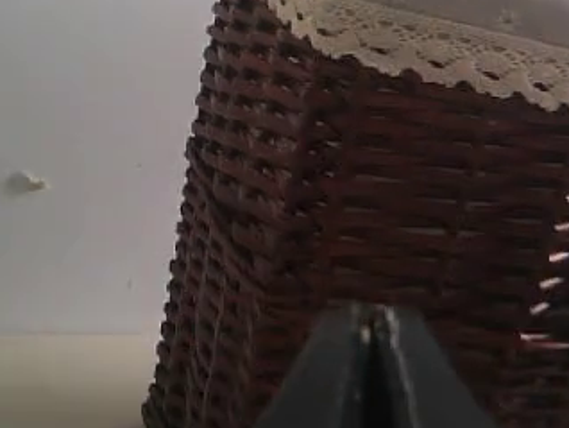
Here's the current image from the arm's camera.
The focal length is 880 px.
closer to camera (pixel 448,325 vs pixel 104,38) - Pixel 448,325
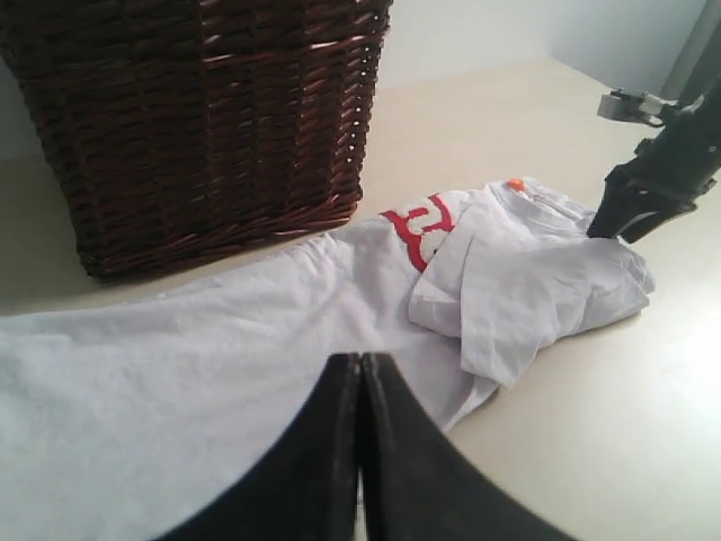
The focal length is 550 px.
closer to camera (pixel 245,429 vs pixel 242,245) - Pixel 245,429
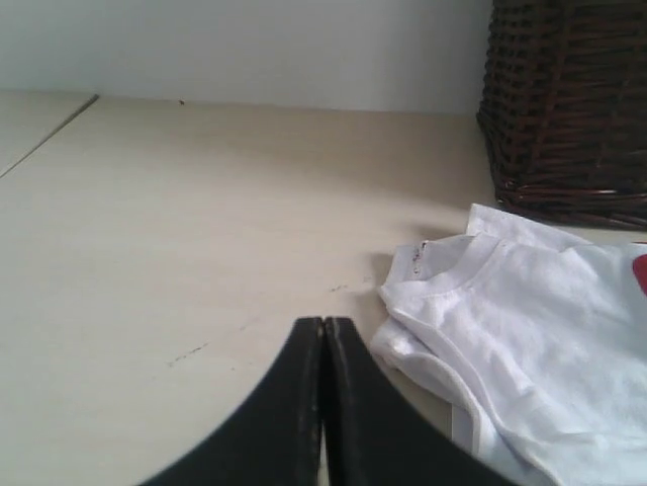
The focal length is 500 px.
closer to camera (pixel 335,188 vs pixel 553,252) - Pixel 553,252
